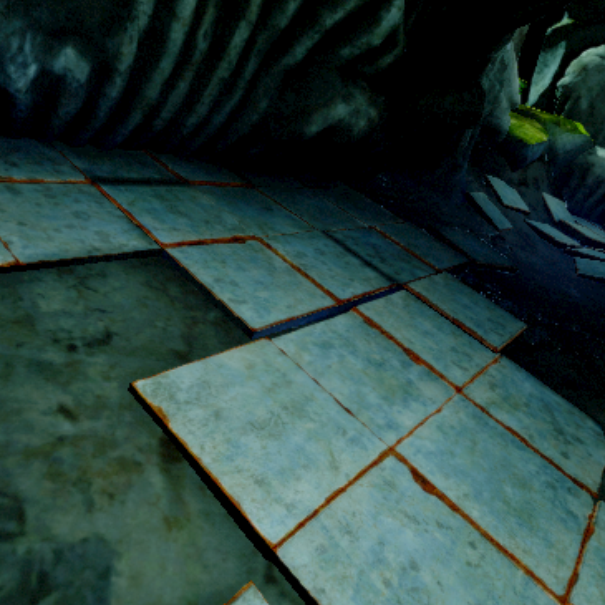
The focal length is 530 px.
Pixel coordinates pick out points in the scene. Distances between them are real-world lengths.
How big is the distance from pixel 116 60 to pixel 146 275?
4.81 ft

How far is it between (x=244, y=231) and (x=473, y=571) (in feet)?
7.85

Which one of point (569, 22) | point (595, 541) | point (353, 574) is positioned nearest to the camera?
point (353, 574)

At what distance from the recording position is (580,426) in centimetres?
320

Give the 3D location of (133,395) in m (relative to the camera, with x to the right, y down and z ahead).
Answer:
(-0.64, 0.33, 2.10)

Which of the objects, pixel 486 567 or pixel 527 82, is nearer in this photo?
pixel 486 567

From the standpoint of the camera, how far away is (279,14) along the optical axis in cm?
357

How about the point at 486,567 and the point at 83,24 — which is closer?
the point at 486,567

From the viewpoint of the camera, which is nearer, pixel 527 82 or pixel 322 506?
pixel 322 506

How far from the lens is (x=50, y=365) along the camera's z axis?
206 centimetres

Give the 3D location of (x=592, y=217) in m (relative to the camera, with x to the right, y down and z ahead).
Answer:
(6.46, -1.94, 11.46)

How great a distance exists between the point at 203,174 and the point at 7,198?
1698 mm

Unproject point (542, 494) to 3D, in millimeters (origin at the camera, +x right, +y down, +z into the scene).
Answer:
(1111, 858, 2547)

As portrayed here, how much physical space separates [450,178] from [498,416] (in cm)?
592

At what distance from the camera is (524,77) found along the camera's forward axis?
557 inches

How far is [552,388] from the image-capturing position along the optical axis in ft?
11.7

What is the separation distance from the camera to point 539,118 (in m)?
10.8

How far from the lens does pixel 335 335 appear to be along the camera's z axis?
3.03 metres

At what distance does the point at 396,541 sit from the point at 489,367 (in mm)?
1697

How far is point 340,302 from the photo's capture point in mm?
3338

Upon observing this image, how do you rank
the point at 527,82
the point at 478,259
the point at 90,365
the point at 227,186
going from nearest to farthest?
the point at 90,365 < the point at 227,186 < the point at 478,259 < the point at 527,82

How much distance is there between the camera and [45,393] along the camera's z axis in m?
1.95

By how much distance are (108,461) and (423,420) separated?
149 cm
